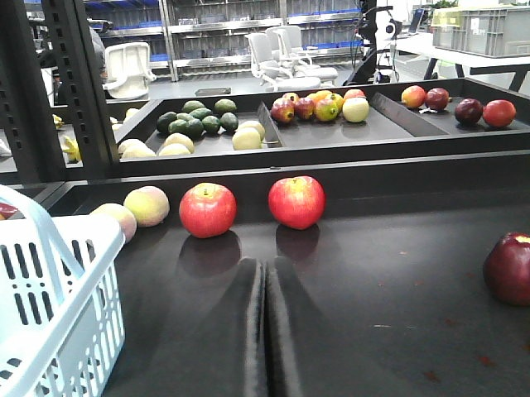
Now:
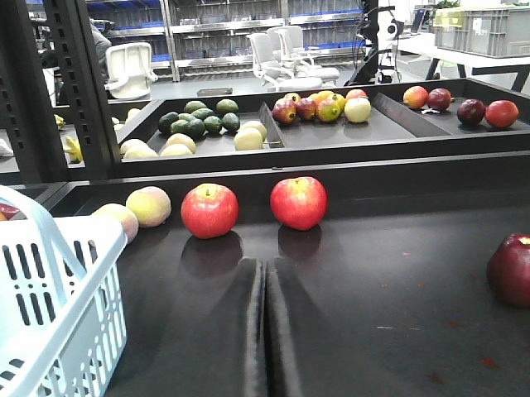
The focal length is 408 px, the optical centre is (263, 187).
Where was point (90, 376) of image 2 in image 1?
[88, 375]
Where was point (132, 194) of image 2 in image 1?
[131, 194]
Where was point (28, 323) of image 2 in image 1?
[26, 323]
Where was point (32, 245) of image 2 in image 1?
[30, 244]
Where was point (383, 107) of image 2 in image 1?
[381, 107]
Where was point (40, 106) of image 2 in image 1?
[39, 106]
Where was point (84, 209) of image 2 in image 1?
[82, 209]
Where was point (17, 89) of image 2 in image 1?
[15, 89]
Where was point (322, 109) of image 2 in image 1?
[320, 109]
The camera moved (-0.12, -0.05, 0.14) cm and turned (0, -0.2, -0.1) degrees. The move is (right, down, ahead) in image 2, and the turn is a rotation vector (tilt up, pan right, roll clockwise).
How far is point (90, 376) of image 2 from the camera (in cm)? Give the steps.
Same point in image 1: (88, 375)
Lens distortion: small
Without the rotation = (88, 375) rotated by (0, 0.2, 0.1) degrees = (89, 374)
Parallax in y = 374 − 376 = -2 px, too small to triangulate
Depth by eye ≈ 38.1 cm
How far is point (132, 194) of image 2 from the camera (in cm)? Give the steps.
Same point in image 1: (131, 194)
Lens distortion: small
Without the rotation = (131, 194) rotated by (0, 0.2, 0.1) degrees = (133, 194)
Parallax in x = 133 − 132 = 1 px, too small to triangulate
Depth by eye ≈ 74.7 cm
